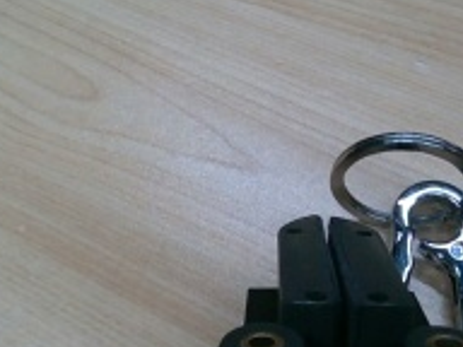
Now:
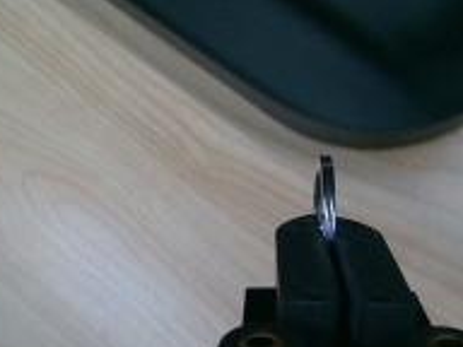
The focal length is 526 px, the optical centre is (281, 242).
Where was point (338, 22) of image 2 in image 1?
out of view
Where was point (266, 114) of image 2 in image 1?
out of view
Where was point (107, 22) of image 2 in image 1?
out of view
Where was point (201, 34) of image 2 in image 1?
out of view
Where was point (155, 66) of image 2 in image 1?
out of view
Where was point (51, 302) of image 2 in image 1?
out of view
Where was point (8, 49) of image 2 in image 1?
out of view
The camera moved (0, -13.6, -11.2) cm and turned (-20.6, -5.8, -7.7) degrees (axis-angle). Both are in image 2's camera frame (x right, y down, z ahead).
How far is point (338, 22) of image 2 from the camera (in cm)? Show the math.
Same point in image 1: out of view, so can't triangulate
Depth by eye ≈ 23.6 cm
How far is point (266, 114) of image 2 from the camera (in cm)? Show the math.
Same point in image 1: out of view, so can't triangulate
Depth by eye ≈ 23.7 cm
